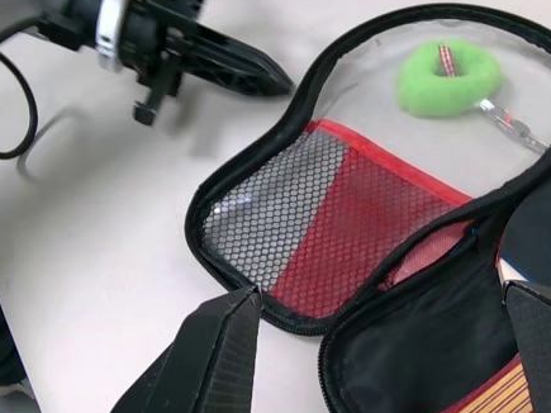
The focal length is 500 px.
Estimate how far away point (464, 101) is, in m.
0.32
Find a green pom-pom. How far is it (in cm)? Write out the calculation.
Location: (430, 93)
Opposite edges: (398, 78), (500, 78)
Span in the image = 500 − 398 = 102 px
Real span ≈ 6.8 cm
Distance from the camera = focal length × real span ÷ span in the image = 500 × 6.8 ÷ 102 = 33.3 cm
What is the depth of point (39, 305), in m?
0.27
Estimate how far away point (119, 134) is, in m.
0.34
